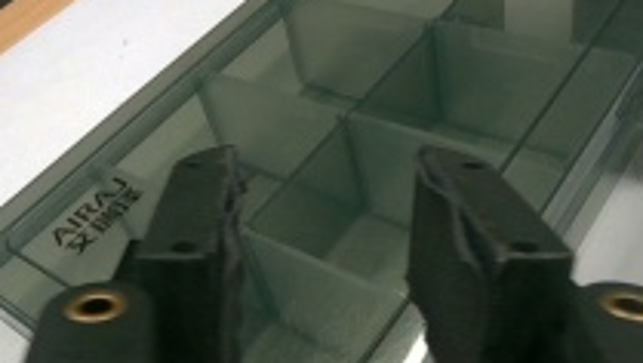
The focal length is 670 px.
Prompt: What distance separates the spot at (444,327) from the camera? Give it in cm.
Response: around 9.6cm

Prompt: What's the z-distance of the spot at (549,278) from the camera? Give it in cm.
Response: around 8.0cm

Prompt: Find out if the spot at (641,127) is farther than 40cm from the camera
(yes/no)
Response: no

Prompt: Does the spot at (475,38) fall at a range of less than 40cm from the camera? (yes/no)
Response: yes

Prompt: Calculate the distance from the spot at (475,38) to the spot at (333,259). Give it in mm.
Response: around 81mm

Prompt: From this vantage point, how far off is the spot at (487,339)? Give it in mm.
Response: around 82mm

